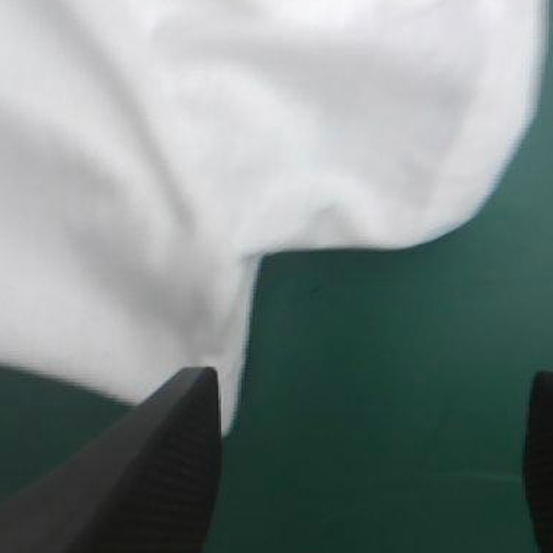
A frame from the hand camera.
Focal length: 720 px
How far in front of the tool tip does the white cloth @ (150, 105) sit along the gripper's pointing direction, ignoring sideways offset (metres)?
0.089 metres

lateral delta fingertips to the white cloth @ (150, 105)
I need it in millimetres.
Left by 60 millimetres

